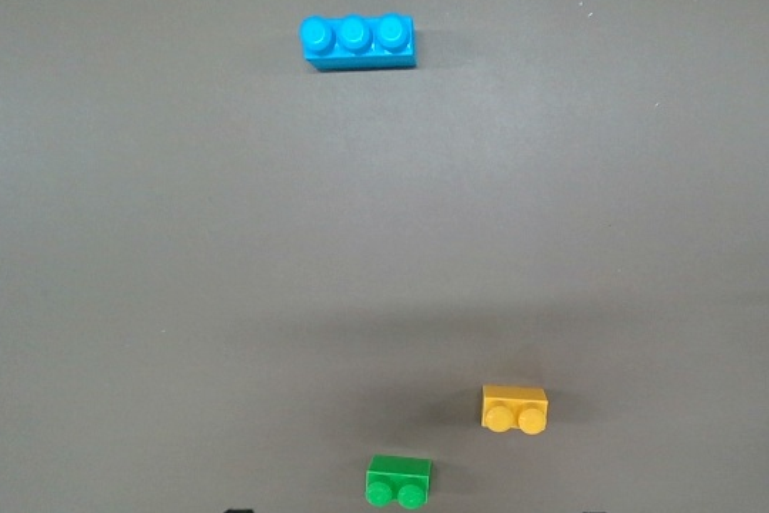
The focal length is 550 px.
Q: how long is the thing, the green brick
A: 6 cm
Q: Give an estimate of the overall length of the yellow block.
A: 6 cm
Q: Give the depth of the yellow block relative to the camera.
A: 53 cm
Q: The green brick: how wide?
A: 4 cm
